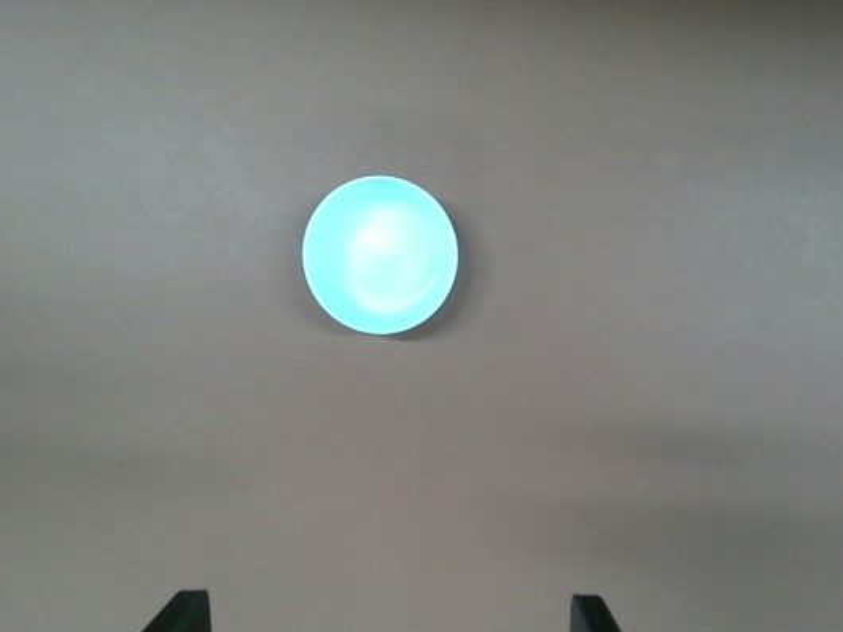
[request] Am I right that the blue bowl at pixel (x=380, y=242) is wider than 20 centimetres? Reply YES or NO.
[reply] NO.
